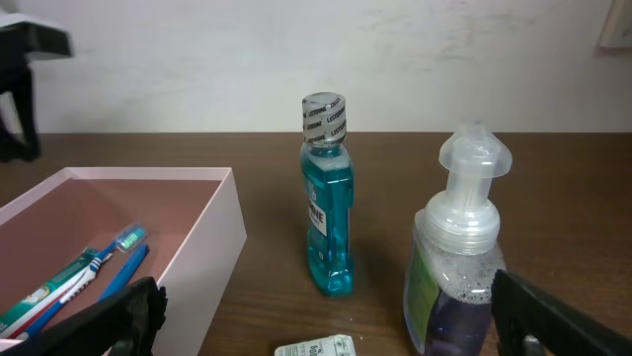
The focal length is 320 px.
The container at (213, 237) is where the purple pump soap bottle at (464, 267) needs to go. Does it have to move closer to the camera or farther from the camera?
A. farther
B. closer
Answer: A
Can you tell me if the blue mouthwash bottle at (326, 198) is narrow enough for a gripper that opens to 20 millimetres?
A. Yes
B. No
Answer: B
Express, in the camera's frame, the shift needed to bring the container at (213, 237) to the location of the blue mouthwash bottle at (326, 198): left/right, up/down, forward/back.
A. 97 millimetres to the right, 38 millimetres down, 45 millimetres back
B. 97 millimetres to the left, 38 millimetres down, 45 millimetres back
C. 97 millimetres to the left, 38 millimetres up, 45 millimetres back
D. 97 millimetres to the right, 38 millimetres up, 45 millimetres back
Answer: D
With the blue mouthwash bottle at (326, 198) as reference, select right or left: where is the purple pump soap bottle at (464, 267) in the image?
A. right
B. left
Answer: A
If the robot picked up the blue mouthwash bottle at (326, 198) and carried it over to the purple pump soap bottle at (464, 267), would it move up or down in the image?
A. down
B. up
Answer: A
